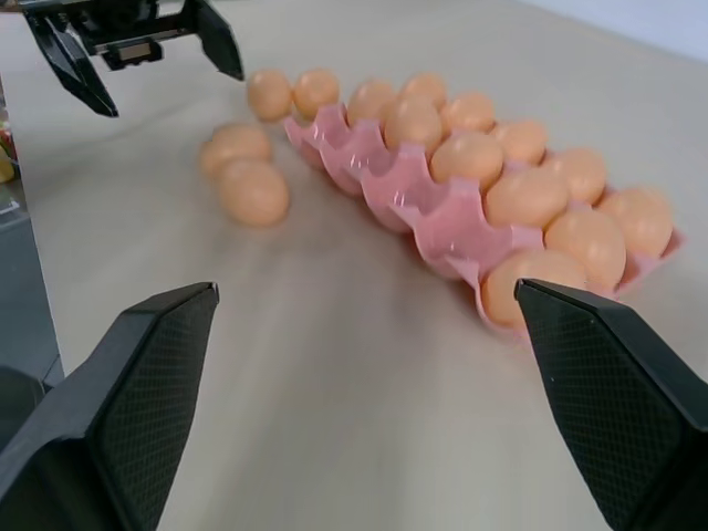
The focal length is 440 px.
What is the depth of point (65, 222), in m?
0.273
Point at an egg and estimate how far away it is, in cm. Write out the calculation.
Position in the image: (639, 209)
Edge pixels: (621, 190), (665, 248)
Span in pixels = √((665 - 621)² + (248 - 190)²) = 73 px
Actual span ≈ 4.2 cm
Distance = focal length × actual span / span in pixels = 440 × 4.2 / 73 = 25.3 cm
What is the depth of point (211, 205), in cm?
29.3
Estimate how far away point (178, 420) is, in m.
0.077
